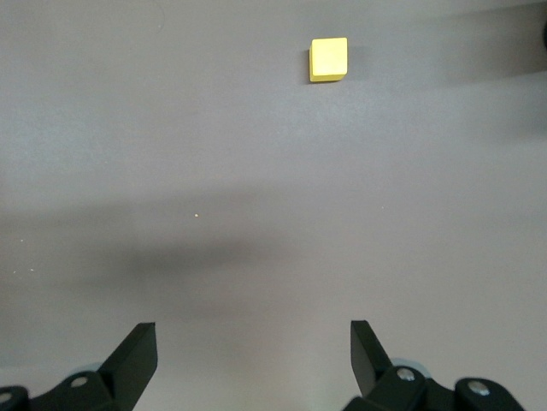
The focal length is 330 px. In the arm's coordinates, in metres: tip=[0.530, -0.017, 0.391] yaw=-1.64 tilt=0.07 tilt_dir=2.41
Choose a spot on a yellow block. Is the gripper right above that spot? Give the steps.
Yellow block: pixel (327, 51)
Where the gripper would land: (276, 203)
Error right in the picture ≈ 0.077 m
Error up in the picture ≈ 0.223 m
Picture right, in the arm's axes = (cos(yaw), sin(yaw)) = (cos(-1.64), sin(-1.64)) = (-0.069, -0.998)
Picture up, in the arm's axes = (-sin(yaw), cos(yaw)) = (0.998, -0.069)
Move = error right · picture right + error up · picture up = 0.077 · (-0.069, -0.998) + 0.223 · (0.998, -0.069) = (0.217, -0.092) m
Target = tip + move = (0.530, -0.017) + (0.217, -0.092) = (0.747, -0.109) m
Distance to move = √(0.217² + (-0.092)²) = 0.236 m
Lined up (within 0.02 m)? 0.236 ≥ 0.02, so no
